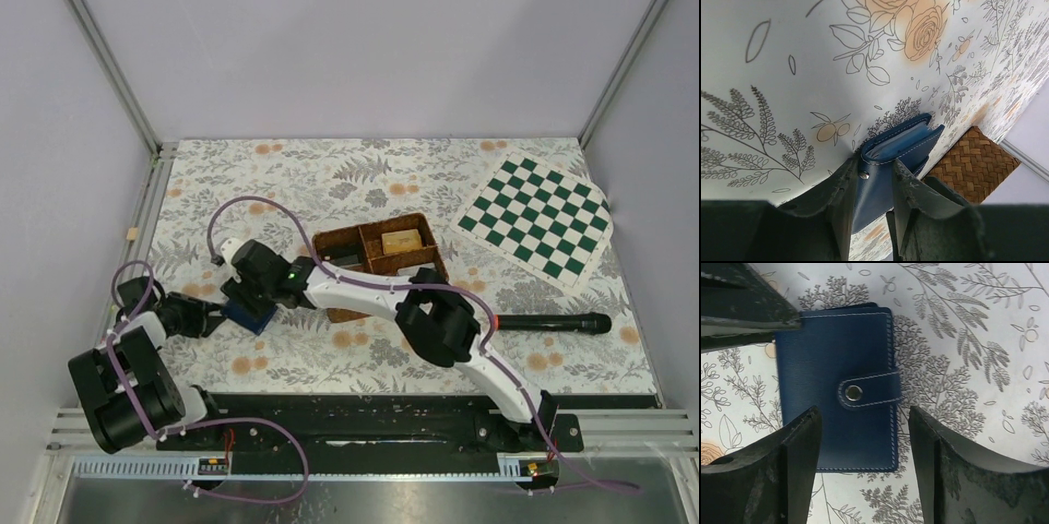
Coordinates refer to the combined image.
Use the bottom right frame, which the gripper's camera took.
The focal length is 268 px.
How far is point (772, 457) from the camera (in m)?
0.079
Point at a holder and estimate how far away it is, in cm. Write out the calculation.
Position in the image: (862, 413)
Edge pixels: (831, 309), (849, 472)
Size in the image = sqrt((849 - 831)^2 + (472 - 309)^2) = 164 px
Physical size: about 10.3 cm
Depth = focal length * physical size / size in the image = 268 * 10.3 / 164 = 16.8 cm
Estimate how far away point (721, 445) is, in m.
0.197
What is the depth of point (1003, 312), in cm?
17.3
